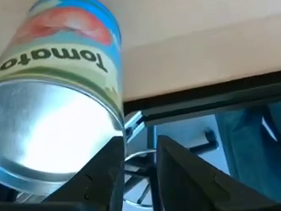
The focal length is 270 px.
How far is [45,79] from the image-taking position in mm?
97

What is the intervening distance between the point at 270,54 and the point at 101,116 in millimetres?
152

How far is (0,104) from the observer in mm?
104

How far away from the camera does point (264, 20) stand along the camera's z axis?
190 mm

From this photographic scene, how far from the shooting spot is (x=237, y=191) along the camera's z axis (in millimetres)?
66

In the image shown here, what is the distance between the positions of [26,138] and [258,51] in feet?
0.56

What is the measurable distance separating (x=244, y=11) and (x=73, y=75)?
134mm

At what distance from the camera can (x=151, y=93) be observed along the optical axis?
0.738 feet

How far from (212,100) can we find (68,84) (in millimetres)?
150

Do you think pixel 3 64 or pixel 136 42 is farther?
pixel 136 42

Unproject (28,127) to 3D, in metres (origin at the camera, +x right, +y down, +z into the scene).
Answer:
(-0.049, 0.009, 0.114)

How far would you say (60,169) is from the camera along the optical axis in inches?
5.14

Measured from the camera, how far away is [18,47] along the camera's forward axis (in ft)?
0.38

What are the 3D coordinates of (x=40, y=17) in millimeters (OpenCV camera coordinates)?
(-53, -47, 137)

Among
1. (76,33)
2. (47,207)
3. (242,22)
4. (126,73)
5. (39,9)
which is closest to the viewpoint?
(47,207)

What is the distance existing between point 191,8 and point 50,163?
0.428 ft

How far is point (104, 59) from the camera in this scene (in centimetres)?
12.6

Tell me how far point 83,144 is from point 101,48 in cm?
4.6

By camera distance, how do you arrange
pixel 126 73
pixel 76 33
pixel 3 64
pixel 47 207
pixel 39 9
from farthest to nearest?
pixel 126 73 → pixel 39 9 → pixel 76 33 → pixel 3 64 → pixel 47 207

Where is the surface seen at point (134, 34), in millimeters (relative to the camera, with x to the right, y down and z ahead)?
(-5, -50, 190)

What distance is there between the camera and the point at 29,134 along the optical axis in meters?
0.12

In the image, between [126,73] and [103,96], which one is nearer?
[103,96]

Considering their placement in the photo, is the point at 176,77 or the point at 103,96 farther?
the point at 176,77
